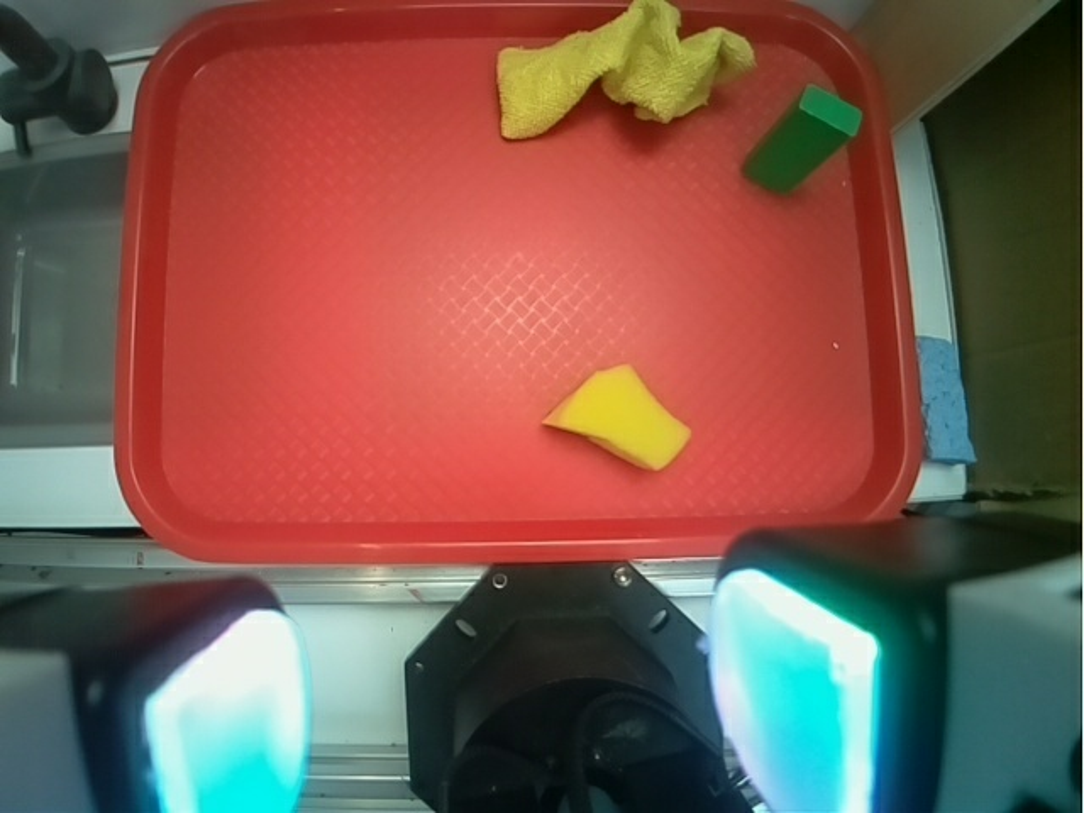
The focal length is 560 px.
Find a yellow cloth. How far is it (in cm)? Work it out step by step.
Location: (619, 70)
Opposite edges: (497, 79), (753, 49)
Apparent span = √((753 - 497)² + (79 - 49)²) = 258 px
Actual span ≈ 12.9 cm
Distance = focal length × actual span / apparent span = 560 × 12.9 / 258 = 28.0 cm
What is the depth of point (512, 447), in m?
0.287
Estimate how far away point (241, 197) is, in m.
0.293
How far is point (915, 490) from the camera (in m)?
0.295
